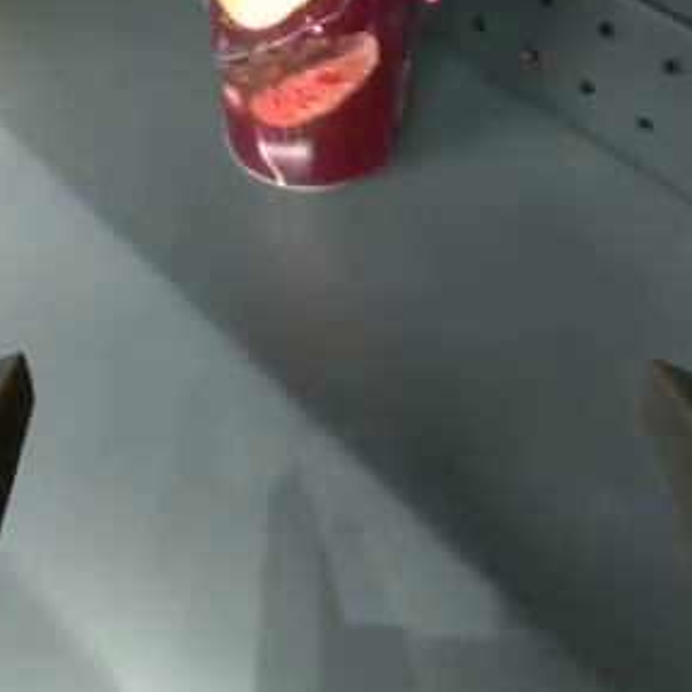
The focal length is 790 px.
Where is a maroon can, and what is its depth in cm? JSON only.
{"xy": [312, 30], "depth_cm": 23.4}
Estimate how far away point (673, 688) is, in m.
0.225
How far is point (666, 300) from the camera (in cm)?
28.2
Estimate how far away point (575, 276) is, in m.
0.286
